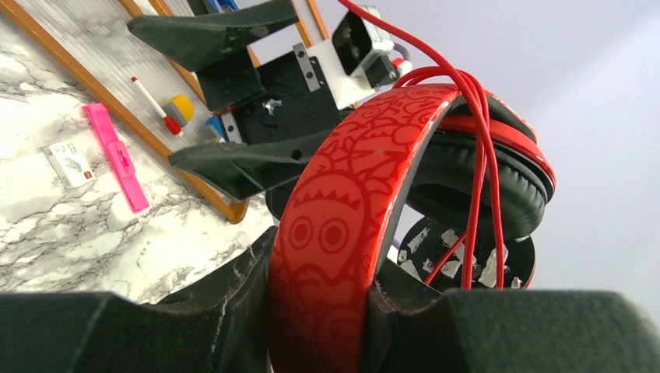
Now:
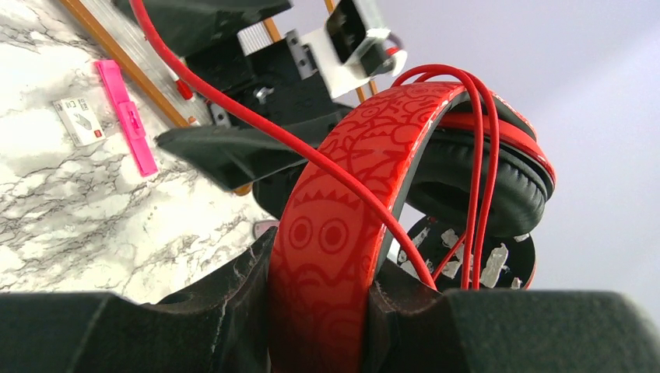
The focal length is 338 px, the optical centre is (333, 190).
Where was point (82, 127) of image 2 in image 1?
[72, 170]
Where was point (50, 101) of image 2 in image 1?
[40, 147]
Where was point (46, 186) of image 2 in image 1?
[37, 230]
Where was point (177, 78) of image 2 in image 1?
[165, 115]
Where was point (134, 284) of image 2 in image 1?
hidden
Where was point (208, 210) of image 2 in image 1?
[202, 241]
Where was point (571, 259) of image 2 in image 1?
[567, 264]
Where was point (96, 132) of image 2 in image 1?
[86, 173]
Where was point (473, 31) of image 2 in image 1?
[450, 49]
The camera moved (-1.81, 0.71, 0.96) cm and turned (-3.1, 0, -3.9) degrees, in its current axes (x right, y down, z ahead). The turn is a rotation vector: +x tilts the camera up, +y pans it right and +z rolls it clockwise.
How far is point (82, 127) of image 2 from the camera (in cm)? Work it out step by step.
Match in image 1: (72, 170)
Lens distortion: small
Without the rotation = (72, 170) rotated by (3.1, 0, 3.9) degrees = (73, 134)
Shift in x = 73 - 82 = -9 px, too small to triangulate
Depth ≈ 39.4 cm
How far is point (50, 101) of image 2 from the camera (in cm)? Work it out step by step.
Match in image 1: (40, 147)
Lens distortion: small
Without the rotation = (40, 147) rotated by (3.1, 0, 3.9) degrees = (41, 108)
Shift in x = 41 - 50 = -9 px, too small to triangulate
Depth ≈ 37.7 cm
